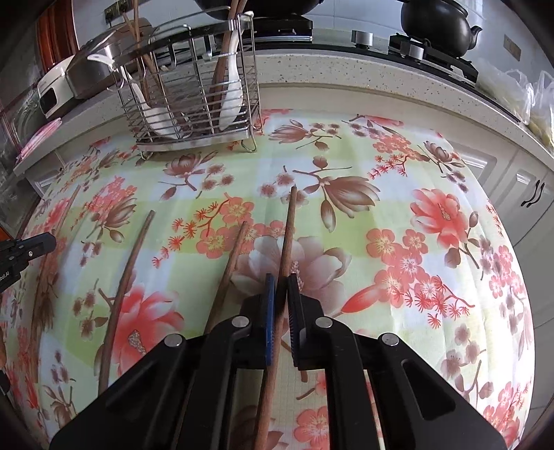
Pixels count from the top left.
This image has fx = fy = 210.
**Say whether pixel <338, 317> sits closer to the lens than the floral desk @ <416, 242> does.**
yes

**what depth is pixel <237, 294> at**
5.3 inches

**If you measured from the camera, would pixel <176, 281> or pixel <243, 331> be closer?**
pixel <243, 331>

